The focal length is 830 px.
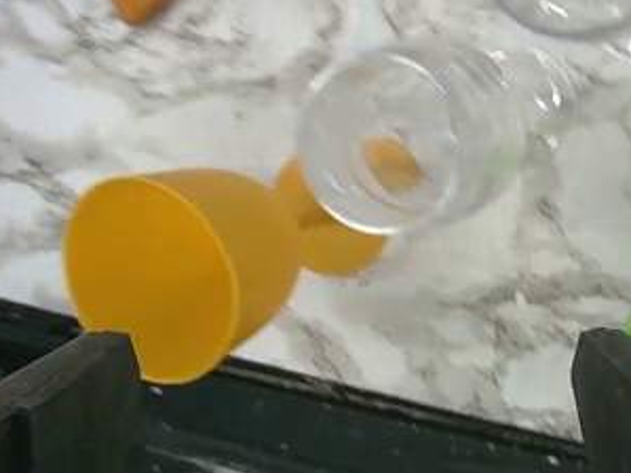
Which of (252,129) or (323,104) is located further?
(252,129)

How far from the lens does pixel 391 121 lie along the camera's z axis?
0.27m

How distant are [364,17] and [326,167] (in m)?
0.20

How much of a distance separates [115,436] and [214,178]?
0.697 feet

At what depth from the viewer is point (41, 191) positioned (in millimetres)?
571

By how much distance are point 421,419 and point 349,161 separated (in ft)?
0.81

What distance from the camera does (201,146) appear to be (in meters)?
0.51

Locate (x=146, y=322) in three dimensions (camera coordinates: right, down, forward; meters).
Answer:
(-0.070, 0.036, 0.355)

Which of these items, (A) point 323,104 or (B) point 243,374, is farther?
(B) point 243,374

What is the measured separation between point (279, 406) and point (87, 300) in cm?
20.0

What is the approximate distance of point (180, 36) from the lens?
1.636 feet

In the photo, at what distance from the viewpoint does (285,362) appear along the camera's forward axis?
511 mm

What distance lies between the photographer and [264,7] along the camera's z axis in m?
0.47

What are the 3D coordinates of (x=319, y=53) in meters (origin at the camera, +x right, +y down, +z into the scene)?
(0.003, -0.101, 0.461)

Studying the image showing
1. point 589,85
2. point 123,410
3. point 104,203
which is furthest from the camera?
point 589,85

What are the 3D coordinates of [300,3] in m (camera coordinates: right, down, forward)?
(-0.008, -0.129, 0.460)

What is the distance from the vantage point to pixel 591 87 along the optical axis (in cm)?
39.9

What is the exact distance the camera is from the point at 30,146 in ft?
1.86

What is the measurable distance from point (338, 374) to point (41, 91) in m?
0.27

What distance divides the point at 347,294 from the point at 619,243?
0.16 m

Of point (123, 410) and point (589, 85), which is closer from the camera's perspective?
point (123, 410)

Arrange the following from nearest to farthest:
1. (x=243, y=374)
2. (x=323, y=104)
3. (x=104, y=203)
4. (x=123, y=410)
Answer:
(x=123, y=410), (x=323, y=104), (x=104, y=203), (x=243, y=374)

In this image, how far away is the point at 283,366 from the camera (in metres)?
0.51
